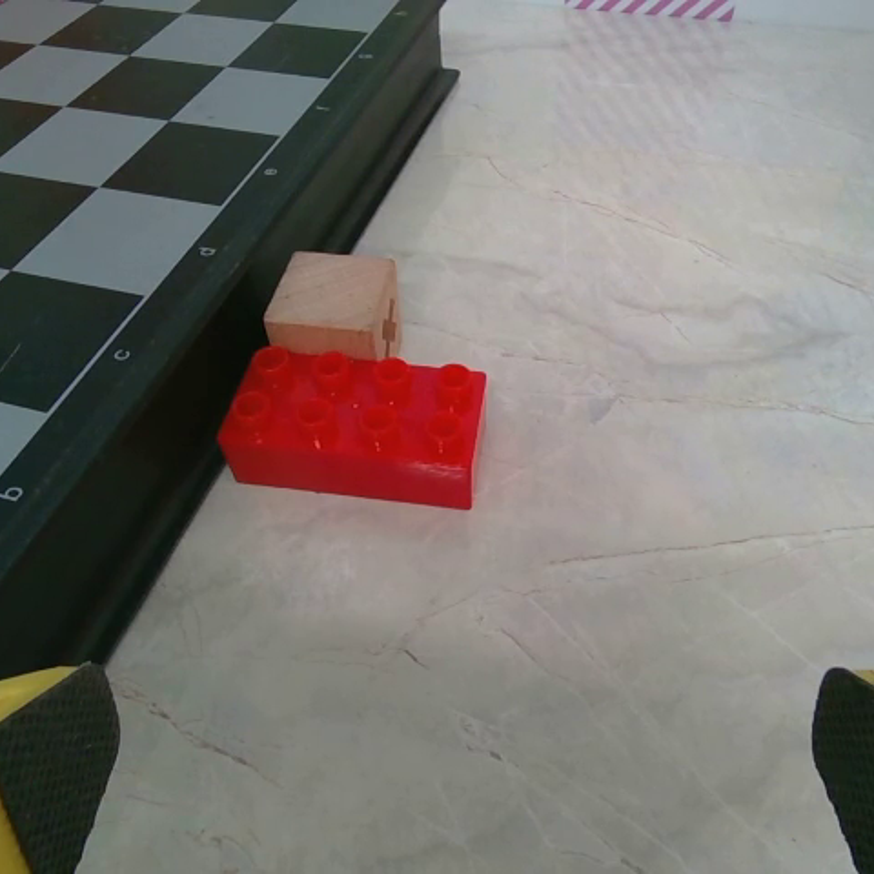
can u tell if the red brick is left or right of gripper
left

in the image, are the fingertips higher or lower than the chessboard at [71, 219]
lower

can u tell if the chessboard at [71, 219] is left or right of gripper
left

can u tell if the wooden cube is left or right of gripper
left

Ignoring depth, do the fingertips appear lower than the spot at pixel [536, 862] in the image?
no

